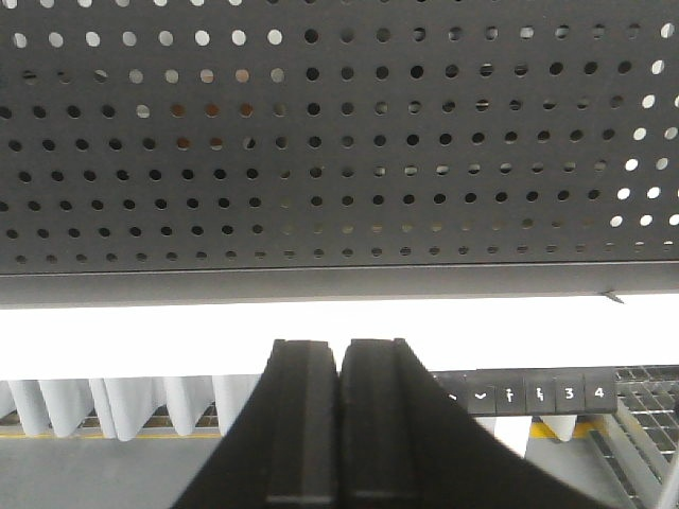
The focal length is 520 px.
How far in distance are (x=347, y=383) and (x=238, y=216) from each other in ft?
0.63

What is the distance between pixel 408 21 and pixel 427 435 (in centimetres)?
19.7

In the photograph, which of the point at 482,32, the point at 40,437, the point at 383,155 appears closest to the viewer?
the point at 482,32

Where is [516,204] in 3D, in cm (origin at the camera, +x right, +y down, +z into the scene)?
(9.2, -1.7, 27.3)

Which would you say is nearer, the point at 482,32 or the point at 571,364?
the point at 482,32

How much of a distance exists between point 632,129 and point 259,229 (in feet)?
0.63

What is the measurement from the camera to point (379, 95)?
0.24 meters

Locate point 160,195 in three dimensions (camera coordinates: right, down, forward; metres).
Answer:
(-0.091, -0.022, 0.269)

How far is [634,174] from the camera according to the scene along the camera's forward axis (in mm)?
266

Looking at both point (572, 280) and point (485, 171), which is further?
point (572, 280)

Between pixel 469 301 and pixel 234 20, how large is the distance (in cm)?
19.0

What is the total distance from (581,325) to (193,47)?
0.801 feet

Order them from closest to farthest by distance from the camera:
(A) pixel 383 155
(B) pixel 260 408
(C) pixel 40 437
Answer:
(B) pixel 260 408 → (A) pixel 383 155 → (C) pixel 40 437

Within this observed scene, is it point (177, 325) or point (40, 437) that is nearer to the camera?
point (177, 325)

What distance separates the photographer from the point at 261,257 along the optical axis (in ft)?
0.94

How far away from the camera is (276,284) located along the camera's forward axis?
0.29 m

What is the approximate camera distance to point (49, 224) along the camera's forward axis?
0.28 meters

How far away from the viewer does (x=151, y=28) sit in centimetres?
23.0

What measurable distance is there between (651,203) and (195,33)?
239 mm

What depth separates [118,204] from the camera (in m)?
0.27

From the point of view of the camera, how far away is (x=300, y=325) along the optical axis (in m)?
0.29

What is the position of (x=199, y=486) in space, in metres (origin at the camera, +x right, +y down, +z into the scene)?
(-0.018, 0.031, 0.067)

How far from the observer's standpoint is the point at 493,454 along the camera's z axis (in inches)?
2.81
